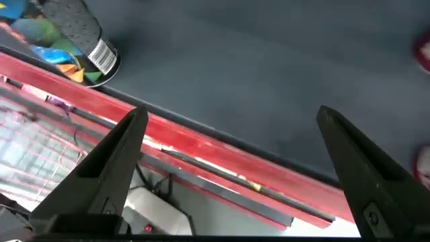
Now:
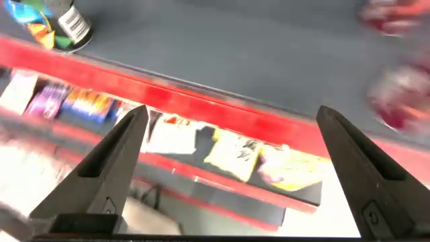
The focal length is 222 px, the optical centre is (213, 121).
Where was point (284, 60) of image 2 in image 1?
hidden
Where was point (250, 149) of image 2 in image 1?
hidden
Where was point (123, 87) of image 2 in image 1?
hidden
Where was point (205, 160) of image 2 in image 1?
hidden
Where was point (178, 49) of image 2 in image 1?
[201, 84]
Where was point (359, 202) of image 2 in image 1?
on the gripper
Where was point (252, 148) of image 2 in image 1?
hidden
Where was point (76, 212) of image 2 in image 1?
on the gripper
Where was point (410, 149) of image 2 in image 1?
out of view
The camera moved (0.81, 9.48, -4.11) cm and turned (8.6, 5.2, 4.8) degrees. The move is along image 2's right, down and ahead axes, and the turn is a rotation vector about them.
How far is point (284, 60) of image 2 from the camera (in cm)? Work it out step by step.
In image 1: hidden, so can't triangulate
Depth by eye ≈ 28.4 cm
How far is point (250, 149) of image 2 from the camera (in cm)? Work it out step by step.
In image 1: hidden, so can't triangulate
Depth by eye ≈ 66.8 cm
